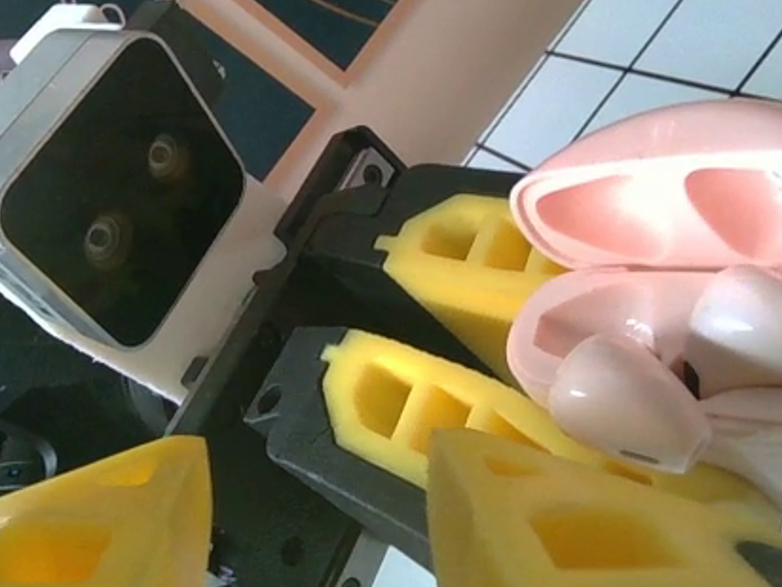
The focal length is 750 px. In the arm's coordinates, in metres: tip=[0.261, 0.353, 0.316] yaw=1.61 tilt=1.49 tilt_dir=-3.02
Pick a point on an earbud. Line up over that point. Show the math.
Earbud: pixel (614, 396)
Spot straight below the gripper: (390, 513)
Gap right in the image ≈ 0.034 m
Gap up in the image ≈ -0.002 m
Image right, in the arm's axes = (cos(yaw), sin(yaw)) = (cos(1.61), sin(1.61)) = (-0.039, 0.999)
Image up, in the arm's axes = (-sin(yaw), cos(yaw)) = (-0.999, -0.039)
Move = gap right * image right + gap up * image up = 0.034 * (-0.039, 0.999) + (-0.002) * (-0.999, -0.039) = (0.001, 0.034) m
Target = tip + move = (0.261, 0.353) + (0.001, 0.034) = (0.262, 0.387) m
Distance to move = sqrt(0.001^2 + 0.034^2) = 0.034 m
Lined up already (within 0.02 m)? 0.034 >= 0.02, so no
